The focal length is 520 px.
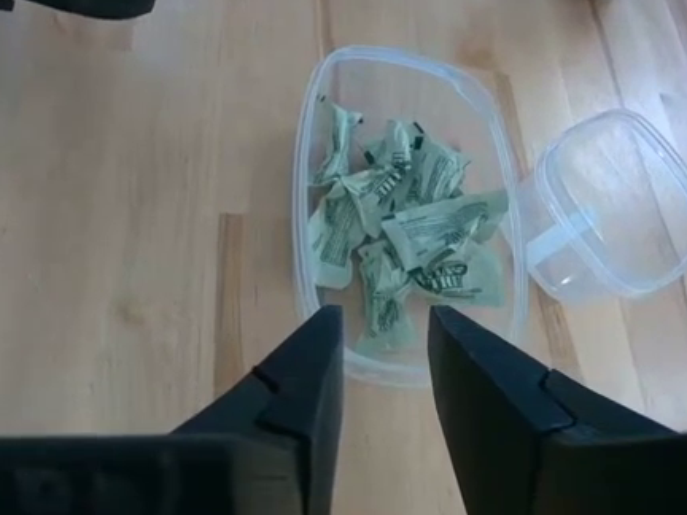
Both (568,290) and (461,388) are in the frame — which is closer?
(461,388)

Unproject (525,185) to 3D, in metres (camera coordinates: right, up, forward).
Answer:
(0.096, 0.038, 0.271)

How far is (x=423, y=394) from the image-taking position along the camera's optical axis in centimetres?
23.3

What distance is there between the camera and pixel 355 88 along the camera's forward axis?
0.916 feet

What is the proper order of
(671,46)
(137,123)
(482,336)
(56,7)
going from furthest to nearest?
(671,46) > (137,123) > (56,7) > (482,336)

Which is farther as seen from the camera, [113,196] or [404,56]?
[404,56]

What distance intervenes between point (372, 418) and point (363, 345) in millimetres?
31

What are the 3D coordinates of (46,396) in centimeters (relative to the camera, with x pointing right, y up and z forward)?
(-10.6, -5.0, 18.7)

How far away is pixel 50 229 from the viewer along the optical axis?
0.206 metres

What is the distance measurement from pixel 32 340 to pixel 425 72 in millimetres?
199

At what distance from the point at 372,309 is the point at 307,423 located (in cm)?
16.6

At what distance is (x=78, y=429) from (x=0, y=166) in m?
0.109

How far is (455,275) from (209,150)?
125 mm

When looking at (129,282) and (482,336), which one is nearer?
(482,336)

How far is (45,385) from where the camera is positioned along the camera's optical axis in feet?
0.617

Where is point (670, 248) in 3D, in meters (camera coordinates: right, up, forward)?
(0.201, 0.005, 0.315)

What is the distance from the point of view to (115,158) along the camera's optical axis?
0.737 feet

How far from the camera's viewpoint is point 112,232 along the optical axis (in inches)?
8.40

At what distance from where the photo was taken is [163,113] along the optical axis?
0.238 metres

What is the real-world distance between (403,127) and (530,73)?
14.1cm

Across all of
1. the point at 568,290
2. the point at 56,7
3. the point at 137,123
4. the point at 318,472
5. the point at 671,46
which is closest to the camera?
the point at 318,472

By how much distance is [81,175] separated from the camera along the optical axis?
21.7 cm

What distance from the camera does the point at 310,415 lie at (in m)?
0.064
